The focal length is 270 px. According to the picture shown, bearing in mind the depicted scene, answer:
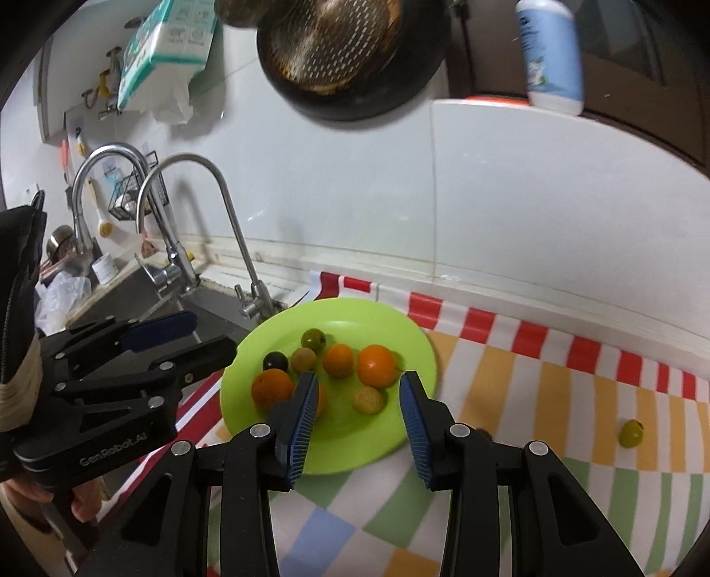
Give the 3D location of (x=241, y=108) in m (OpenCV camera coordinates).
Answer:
(-0.173, -0.290, 0.297)

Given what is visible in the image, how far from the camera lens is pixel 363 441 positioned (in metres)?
0.202

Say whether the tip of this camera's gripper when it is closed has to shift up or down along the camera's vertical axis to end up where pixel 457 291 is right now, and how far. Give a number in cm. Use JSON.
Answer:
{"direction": "up", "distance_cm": 5.3}

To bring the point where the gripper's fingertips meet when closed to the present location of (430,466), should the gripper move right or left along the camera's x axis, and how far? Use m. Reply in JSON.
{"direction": "right", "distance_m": 0.019}

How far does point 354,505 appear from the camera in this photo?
170mm

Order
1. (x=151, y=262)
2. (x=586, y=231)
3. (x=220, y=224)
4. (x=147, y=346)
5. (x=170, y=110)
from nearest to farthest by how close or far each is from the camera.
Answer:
(x=147, y=346) → (x=586, y=231) → (x=170, y=110) → (x=220, y=224) → (x=151, y=262)

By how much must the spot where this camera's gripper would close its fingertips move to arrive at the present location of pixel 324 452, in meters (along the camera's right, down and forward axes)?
(-0.029, 0.083, 0.068)

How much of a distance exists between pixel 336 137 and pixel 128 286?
0.789 meters

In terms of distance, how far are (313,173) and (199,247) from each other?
413 millimetres

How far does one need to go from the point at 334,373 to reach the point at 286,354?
0.244 feet

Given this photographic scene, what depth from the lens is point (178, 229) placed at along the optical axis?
0.614 m

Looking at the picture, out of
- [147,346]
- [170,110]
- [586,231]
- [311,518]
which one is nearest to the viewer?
[147,346]

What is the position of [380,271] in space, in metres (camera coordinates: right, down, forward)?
(0.027, -0.043, 0.347)

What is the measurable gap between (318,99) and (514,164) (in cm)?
20.3

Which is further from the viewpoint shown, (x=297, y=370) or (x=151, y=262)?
(x=151, y=262)

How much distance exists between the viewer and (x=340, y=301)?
34.4 cm

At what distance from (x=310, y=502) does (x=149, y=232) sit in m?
1.058

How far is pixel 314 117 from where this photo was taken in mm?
266

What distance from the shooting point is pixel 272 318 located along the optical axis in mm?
333

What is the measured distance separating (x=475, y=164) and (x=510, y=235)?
82 mm

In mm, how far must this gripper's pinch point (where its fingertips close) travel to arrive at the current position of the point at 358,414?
119

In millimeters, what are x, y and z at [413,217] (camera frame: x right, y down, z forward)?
(61, -99, 293)

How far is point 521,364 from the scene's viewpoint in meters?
0.253

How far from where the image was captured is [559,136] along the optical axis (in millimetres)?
159

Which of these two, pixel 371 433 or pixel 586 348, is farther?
pixel 586 348

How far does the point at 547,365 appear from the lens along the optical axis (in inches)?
9.56

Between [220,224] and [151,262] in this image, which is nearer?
[220,224]
